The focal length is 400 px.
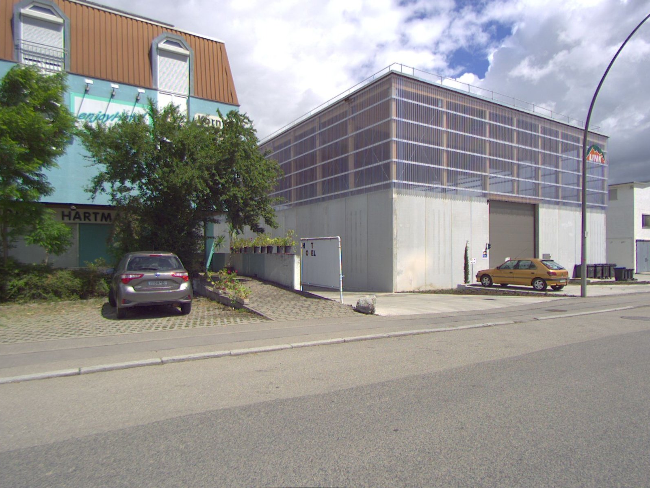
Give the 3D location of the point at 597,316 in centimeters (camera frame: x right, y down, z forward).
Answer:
(691, 178, 1042)

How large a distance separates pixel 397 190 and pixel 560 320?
1534cm

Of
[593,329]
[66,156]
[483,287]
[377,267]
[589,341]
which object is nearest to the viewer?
[589,341]

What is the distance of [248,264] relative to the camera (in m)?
16.4

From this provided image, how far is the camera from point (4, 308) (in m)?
10.1

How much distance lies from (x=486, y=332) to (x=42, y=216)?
12.8 m

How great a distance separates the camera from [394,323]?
8736mm

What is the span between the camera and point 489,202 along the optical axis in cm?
2980

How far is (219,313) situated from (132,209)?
6.22m

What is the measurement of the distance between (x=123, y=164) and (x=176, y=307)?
523cm

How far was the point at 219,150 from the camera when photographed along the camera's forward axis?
1278cm

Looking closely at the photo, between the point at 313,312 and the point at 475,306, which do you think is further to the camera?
the point at 475,306

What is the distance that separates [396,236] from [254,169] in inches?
523

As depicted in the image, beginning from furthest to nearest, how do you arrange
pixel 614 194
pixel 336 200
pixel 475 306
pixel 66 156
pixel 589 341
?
pixel 614 194 > pixel 336 200 > pixel 66 156 > pixel 475 306 > pixel 589 341

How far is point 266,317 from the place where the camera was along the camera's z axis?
8.87m

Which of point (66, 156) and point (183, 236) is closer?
point (183, 236)

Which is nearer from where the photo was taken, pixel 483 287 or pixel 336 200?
pixel 483 287

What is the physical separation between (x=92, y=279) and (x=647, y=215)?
186 feet

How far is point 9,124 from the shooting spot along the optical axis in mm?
10392

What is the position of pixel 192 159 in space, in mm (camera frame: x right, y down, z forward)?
(-4167, -2560, 12427)

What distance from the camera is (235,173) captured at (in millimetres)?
15078

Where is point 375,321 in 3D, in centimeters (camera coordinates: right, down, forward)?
(112, 164, 892)

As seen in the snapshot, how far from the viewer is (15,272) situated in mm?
11671
